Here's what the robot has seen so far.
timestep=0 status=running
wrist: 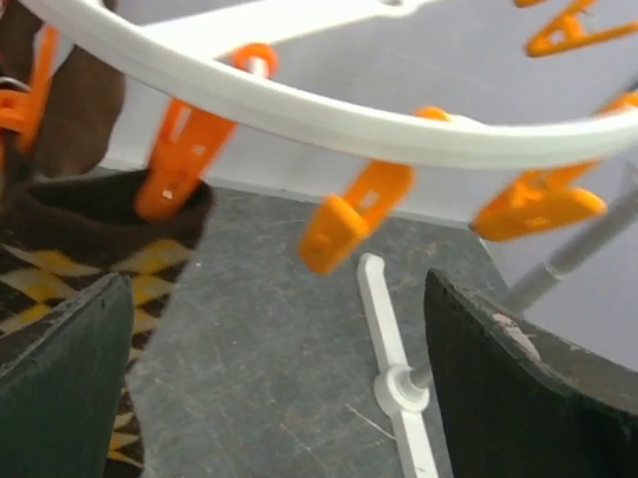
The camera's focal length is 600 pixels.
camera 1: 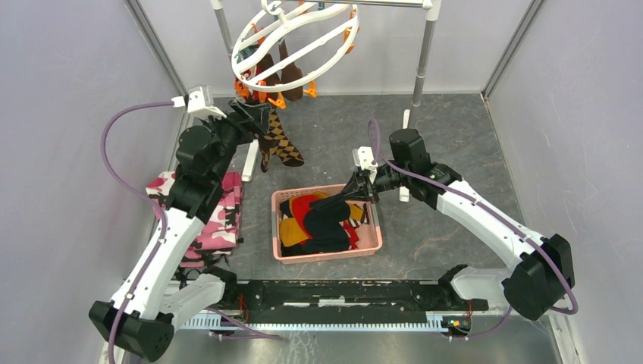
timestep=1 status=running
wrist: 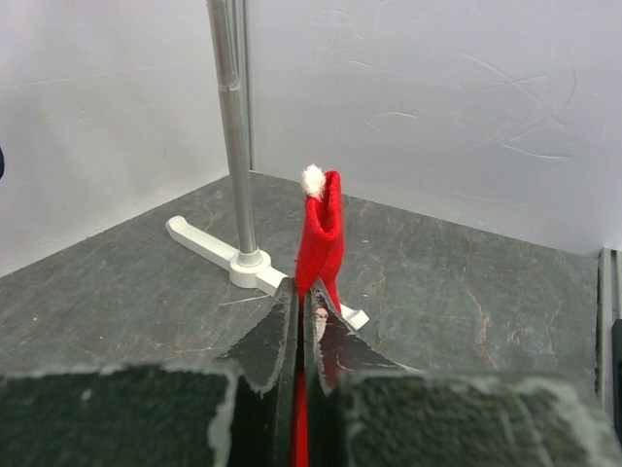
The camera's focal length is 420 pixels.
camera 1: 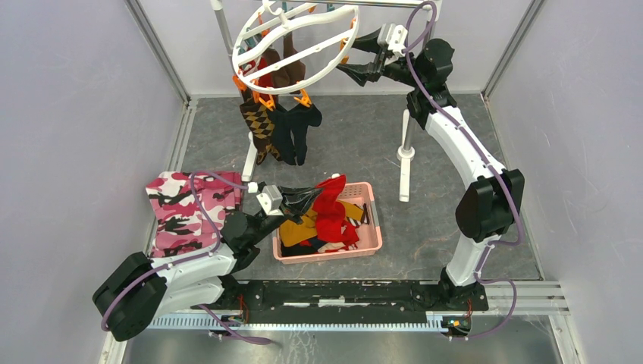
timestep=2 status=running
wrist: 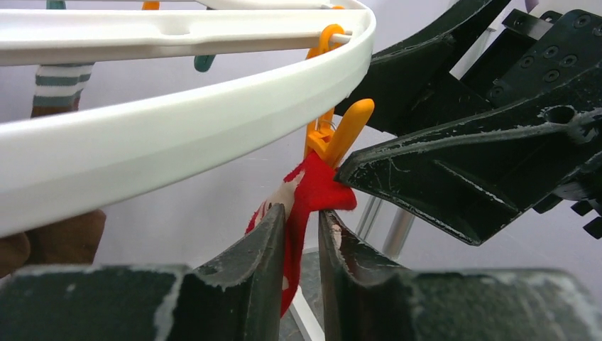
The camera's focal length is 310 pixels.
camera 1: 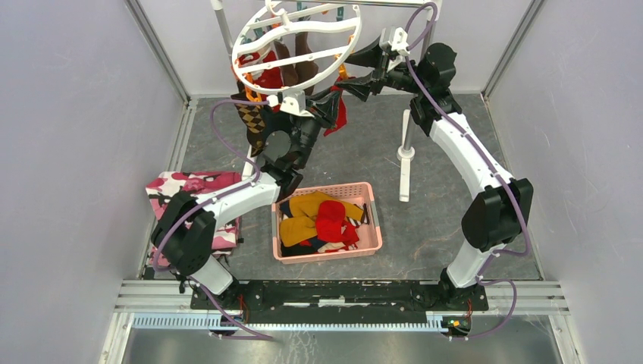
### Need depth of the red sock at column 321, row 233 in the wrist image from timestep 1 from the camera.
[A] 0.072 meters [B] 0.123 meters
[B] 0.123 meters

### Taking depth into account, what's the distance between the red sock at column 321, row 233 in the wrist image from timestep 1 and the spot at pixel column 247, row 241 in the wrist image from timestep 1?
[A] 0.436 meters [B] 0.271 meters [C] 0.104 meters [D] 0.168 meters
[A] 0.436 meters

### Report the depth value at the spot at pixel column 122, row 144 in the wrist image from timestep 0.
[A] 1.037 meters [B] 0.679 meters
[B] 0.679 meters

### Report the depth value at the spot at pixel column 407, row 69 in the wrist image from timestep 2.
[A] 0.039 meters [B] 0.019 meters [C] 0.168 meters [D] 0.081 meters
[C] 0.168 meters

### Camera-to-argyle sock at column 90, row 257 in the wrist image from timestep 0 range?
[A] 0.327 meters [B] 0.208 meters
[B] 0.208 meters

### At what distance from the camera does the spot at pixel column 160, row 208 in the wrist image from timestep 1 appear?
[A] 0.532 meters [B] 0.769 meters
[B] 0.769 meters

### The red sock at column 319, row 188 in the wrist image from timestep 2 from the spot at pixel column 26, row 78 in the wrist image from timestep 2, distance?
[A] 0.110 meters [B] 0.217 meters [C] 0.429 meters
[C] 0.429 meters

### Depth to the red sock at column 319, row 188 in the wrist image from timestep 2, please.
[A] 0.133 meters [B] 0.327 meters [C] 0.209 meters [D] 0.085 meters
[A] 0.133 meters

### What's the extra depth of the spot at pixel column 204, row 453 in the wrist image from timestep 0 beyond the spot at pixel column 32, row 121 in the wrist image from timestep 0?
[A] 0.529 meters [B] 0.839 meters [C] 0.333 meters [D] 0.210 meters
[C] 0.333 meters

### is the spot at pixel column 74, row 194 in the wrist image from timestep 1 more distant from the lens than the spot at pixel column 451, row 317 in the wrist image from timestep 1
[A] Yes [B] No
[A] Yes

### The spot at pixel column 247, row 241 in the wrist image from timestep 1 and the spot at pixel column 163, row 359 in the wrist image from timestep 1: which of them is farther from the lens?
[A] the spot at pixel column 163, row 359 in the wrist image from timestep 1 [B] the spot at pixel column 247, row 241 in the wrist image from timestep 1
[B] the spot at pixel column 247, row 241 in the wrist image from timestep 1

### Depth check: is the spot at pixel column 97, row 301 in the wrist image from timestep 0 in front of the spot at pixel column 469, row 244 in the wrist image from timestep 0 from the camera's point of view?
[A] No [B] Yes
[B] Yes

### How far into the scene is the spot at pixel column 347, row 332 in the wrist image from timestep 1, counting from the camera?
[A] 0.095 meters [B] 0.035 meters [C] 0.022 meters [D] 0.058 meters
[A] 0.095 meters

